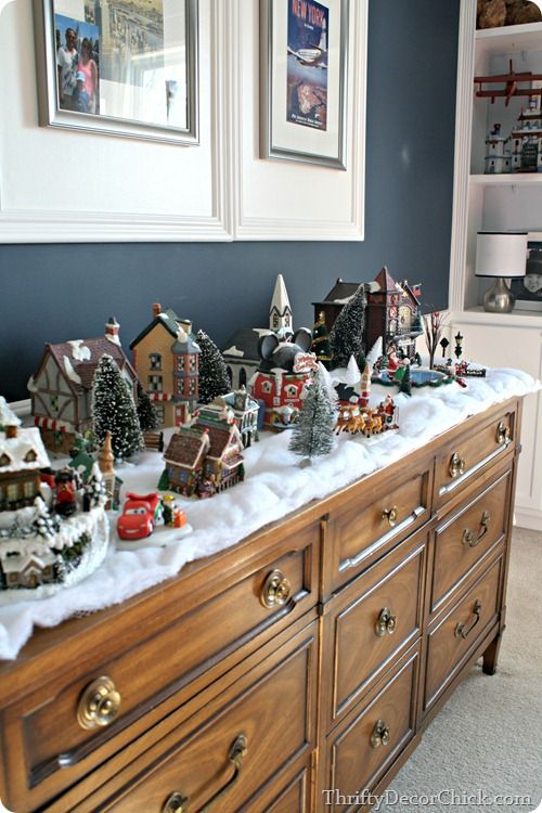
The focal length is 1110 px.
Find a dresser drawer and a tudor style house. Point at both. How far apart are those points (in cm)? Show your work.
Dresser drawer: pixel (374, 622), depth ≈ 210.3 cm
Tudor style house: pixel (73, 385), depth ≈ 188.3 cm
Gap in the image plane ≈ 69.2 cm
Depth gap = 210.3 - 188.3 = 22.0 cm
Distance = √(gap in the image plane² + depth gap²) = √(69.2² + 22.0²) = 72.6 cm
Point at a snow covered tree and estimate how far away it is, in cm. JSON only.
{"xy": [115, 410], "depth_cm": 184.7}
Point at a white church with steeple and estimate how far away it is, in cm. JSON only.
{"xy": [250, 338], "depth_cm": 228.4}
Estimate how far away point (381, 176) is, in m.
3.168
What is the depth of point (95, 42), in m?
2.057
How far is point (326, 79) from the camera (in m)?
2.752
